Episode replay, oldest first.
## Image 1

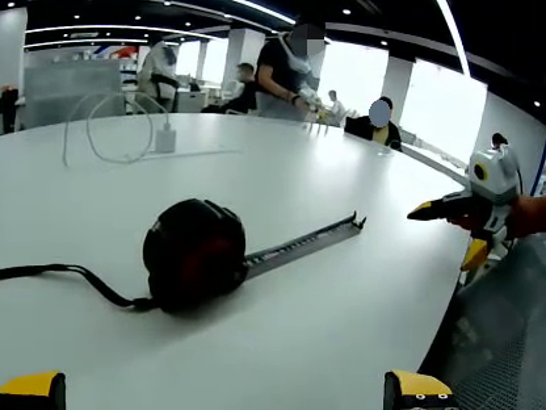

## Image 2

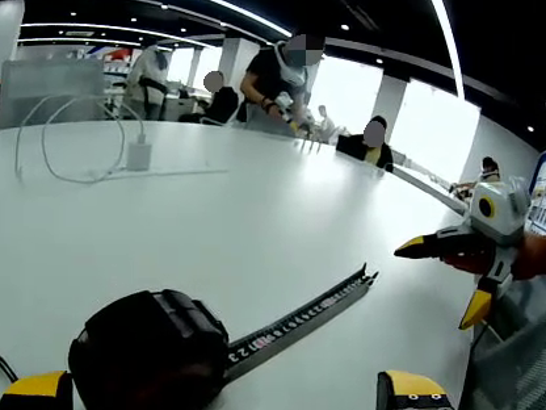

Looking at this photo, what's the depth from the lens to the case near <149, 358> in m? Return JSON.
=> {"value_m": 0.090}
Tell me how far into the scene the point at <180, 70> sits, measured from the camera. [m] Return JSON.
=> {"value_m": 5.884}
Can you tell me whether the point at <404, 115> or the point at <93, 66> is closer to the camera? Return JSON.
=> {"value": "point at <93, 66>"}
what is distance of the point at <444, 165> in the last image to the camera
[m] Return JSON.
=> {"value_m": 4.377}
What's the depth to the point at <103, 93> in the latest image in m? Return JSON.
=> {"value_m": 1.011}
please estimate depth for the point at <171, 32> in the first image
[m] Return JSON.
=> {"value_m": 5.640}
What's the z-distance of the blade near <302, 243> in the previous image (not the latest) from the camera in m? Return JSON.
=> {"value_m": 0.352}
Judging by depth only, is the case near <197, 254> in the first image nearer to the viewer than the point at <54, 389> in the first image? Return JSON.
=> {"value": false}
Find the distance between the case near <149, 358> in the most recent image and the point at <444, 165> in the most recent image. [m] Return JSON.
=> {"value_m": 5.425}
